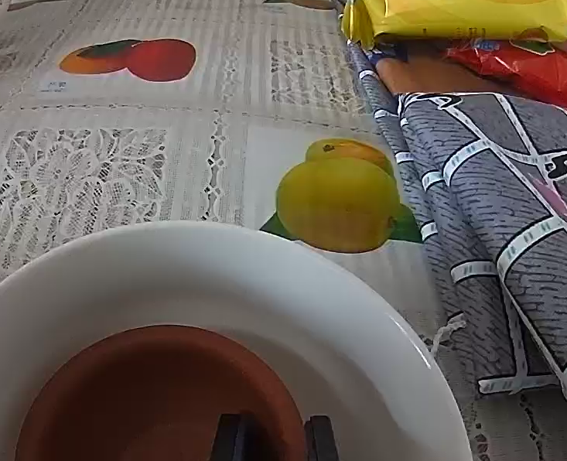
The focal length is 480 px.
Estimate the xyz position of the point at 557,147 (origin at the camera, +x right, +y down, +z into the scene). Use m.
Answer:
(0.126, -0.043, 0.194)

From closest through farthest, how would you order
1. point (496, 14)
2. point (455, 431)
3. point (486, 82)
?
point (455, 431), point (496, 14), point (486, 82)

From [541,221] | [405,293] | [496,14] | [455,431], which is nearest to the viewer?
[455,431]

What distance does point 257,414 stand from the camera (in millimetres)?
110

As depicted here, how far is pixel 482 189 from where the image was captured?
0.520 ft

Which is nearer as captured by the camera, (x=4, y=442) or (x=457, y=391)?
(x=4, y=442)

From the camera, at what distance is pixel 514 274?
140 millimetres

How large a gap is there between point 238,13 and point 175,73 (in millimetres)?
96

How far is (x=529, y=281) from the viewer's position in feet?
0.44

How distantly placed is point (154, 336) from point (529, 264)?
11.4 centimetres

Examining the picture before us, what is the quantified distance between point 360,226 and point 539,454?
11.9 centimetres

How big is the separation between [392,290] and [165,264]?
3.97 inches

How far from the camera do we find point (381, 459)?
10.0 centimetres

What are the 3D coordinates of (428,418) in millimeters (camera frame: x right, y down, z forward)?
(32, 40, 94)

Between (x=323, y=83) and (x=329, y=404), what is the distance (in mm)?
207

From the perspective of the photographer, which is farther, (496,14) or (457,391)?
(496,14)

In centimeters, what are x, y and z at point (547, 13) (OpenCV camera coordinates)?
(15.1, -13.3, 22.8)

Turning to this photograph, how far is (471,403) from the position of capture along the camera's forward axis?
15.4 centimetres

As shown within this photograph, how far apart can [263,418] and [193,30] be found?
0.891ft

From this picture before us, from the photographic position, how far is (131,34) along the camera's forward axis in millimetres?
292

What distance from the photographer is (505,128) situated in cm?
19.4

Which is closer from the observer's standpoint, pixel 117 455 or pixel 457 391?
pixel 117 455

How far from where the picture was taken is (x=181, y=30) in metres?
0.30
